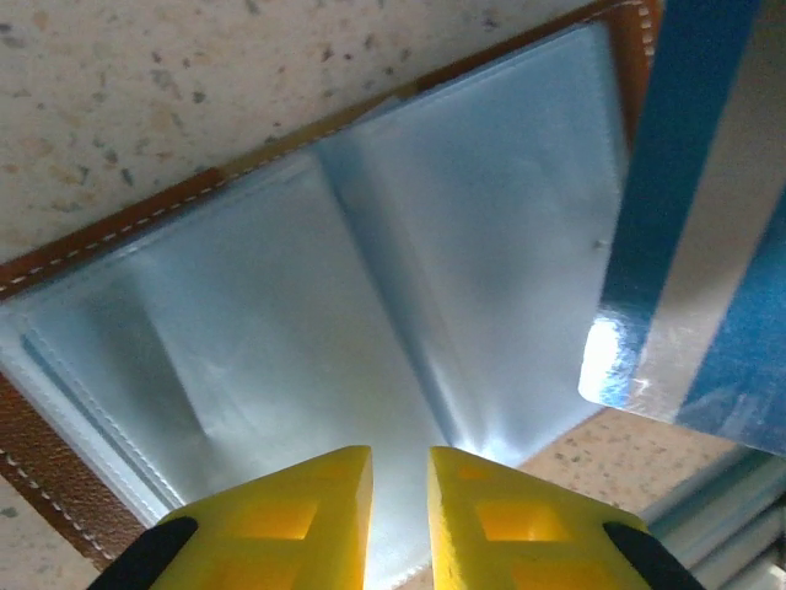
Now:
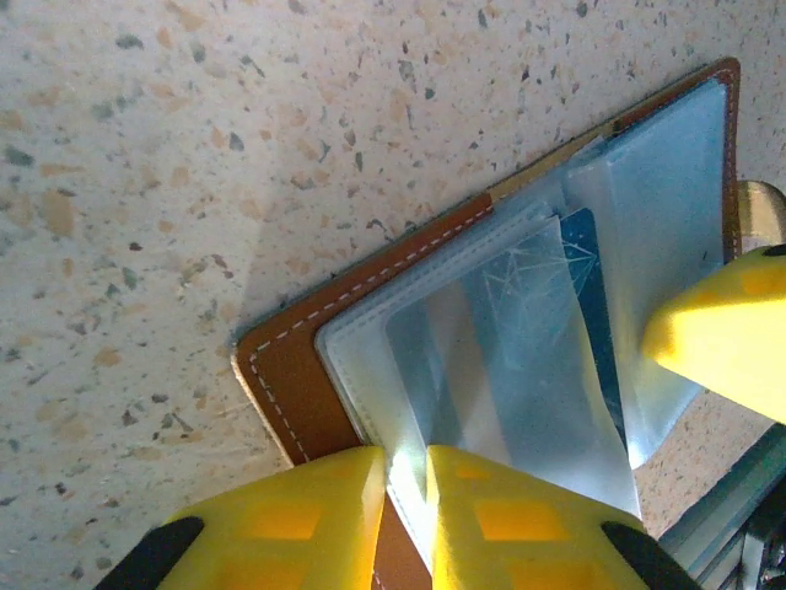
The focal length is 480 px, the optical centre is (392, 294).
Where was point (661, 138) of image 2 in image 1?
[527, 93]
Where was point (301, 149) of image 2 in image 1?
[56, 176]
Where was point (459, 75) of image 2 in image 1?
[234, 71]
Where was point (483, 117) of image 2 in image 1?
[276, 108]
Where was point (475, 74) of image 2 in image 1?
[256, 66]
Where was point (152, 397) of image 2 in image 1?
out of view
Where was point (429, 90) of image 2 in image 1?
[197, 94]
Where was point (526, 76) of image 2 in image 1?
[328, 55]
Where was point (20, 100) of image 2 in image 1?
out of view
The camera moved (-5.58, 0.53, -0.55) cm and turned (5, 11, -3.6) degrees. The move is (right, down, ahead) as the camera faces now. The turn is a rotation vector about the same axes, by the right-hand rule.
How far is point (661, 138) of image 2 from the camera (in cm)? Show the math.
In image 1: (527, 93)
Lens distortion: small
Corrected for the turn = (527, 93) rotated by (-5, -11, 3.6) degrees = (439, 152)
Shift in x = 439 - 661 = -222 px
Pixels from centre = 439 - 392 = 47 px
Depth = (focal length × move right - pixels from centre × move ahead) / shift = (480 × (-5.58) - 47 × (-0.55)) / (-222) = (-2678.4 - (-25.85)) / (-222) = -2652.55 / (-222) = 11.9 cm
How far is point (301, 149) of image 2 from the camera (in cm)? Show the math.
In image 1: (56, 176)
Lens distortion: small
Corrected for the turn = (56, 176) rotated by (-5, -11, 3.6) degrees = (-86, 176)
Shift in x = -86 - 301 = -387 px
Pixels from centre = -86 - 392 = -478 px
Depth = (focal length × move right - pixels from centre × move ahead) / shift = (480 × (-5.58) - (-478) × (-0.55)) / (-387) = (-2678.4 - 262.9) / (-387) = -2941.3 / (-387) = 7.6 cm
